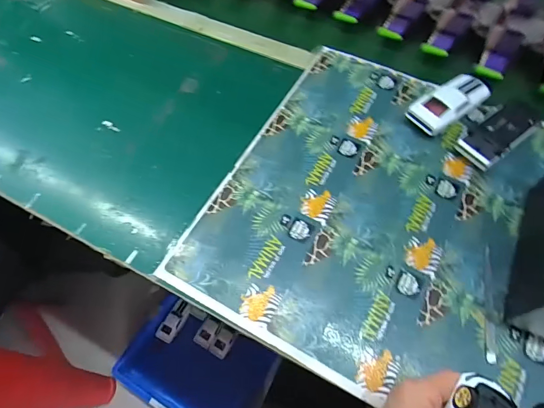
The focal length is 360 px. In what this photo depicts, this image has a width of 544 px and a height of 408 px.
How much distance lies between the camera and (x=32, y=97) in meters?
0.583

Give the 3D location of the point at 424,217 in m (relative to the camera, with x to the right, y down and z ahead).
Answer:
(0.193, 0.017, 0.447)

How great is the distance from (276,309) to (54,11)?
690 mm

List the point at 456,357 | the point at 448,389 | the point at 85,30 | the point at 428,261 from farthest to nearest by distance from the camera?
the point at 85,30 → the point at 428,261 → the point at 456,357 → the point at 448,389

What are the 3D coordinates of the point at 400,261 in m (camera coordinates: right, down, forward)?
(0.154, 0.069, 0.422)

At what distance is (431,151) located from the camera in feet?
1.647

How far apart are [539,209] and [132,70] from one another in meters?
0.612

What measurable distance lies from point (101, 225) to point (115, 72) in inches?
11.00

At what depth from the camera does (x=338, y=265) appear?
42.4 cm

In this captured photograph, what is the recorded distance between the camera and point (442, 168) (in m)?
0.485

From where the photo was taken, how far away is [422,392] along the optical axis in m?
0.276

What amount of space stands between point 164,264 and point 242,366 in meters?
0.741

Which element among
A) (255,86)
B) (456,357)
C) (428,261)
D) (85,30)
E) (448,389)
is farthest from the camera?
(85,30)

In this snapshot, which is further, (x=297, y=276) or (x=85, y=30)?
(x=85, y=30)

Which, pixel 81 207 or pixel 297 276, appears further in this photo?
pixel 81 207

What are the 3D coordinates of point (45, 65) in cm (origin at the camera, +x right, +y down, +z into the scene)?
(-37.9, -23.1, 61.2)

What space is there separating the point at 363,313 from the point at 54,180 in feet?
1.449

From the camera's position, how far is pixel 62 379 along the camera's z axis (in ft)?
3.431

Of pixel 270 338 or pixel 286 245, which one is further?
pixel 286 245

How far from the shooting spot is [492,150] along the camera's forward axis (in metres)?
0.456

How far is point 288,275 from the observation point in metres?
0.422

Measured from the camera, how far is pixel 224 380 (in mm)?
1051
